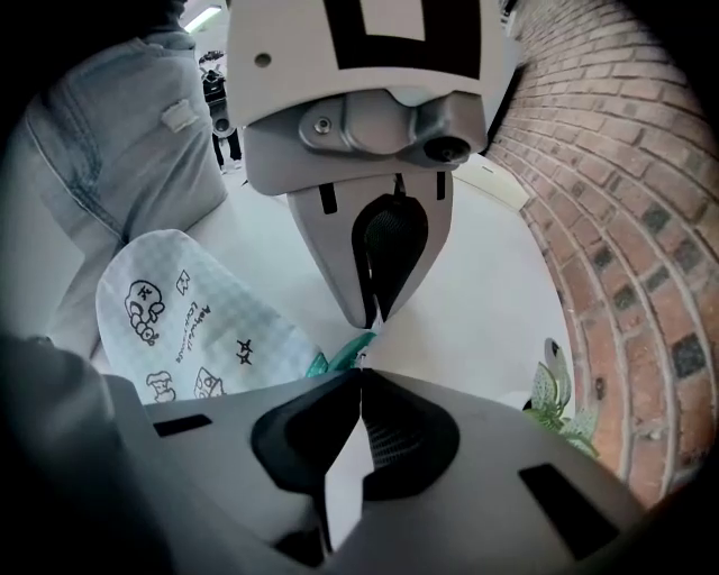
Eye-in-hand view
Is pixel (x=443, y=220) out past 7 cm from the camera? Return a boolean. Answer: True
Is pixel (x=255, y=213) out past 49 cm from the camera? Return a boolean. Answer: False
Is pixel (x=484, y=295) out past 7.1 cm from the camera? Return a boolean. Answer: True
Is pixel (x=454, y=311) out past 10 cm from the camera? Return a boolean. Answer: True
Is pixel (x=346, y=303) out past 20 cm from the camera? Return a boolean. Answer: False
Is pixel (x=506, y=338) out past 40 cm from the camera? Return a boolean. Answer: False
